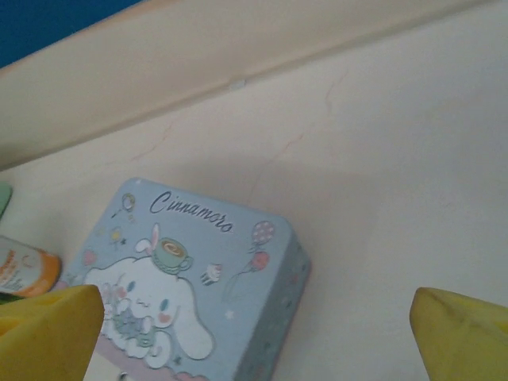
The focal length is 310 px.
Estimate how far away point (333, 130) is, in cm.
32.3
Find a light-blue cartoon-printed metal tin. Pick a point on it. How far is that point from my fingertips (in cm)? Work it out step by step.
Where the fingertips would meet: pixel (256, 302), depth ≈ 9.4 cm
Light-blue cartoon-printed metal tin: pixel (200, 277), depth ≈ 20.9 cm
Ahead = object depth - fingertip depth = 20.9 - 9.4 = 11.5 cm
Right of the fingertips ≈ -3.6 cm
Down from the fingertips ≈ 2.5 cm
Straight-line distance = √(ahead² + right² + down²) = √(11.5² + (-3.6)² + 2.5²) = 12.3 cm
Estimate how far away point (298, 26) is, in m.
0.377
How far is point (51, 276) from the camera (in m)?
0.348
